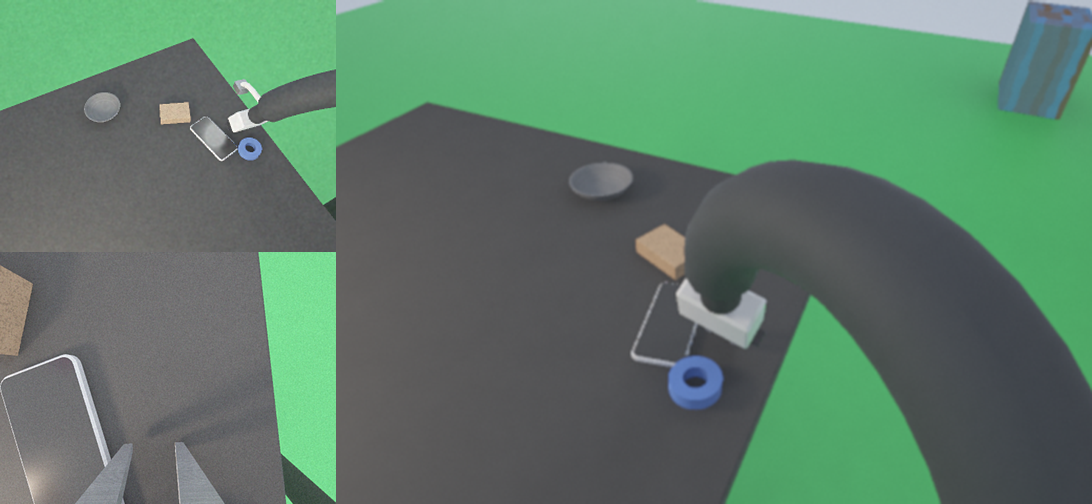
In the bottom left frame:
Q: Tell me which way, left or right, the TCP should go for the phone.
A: left
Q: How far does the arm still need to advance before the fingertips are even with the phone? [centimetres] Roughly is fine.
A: approximately 1 centimetre
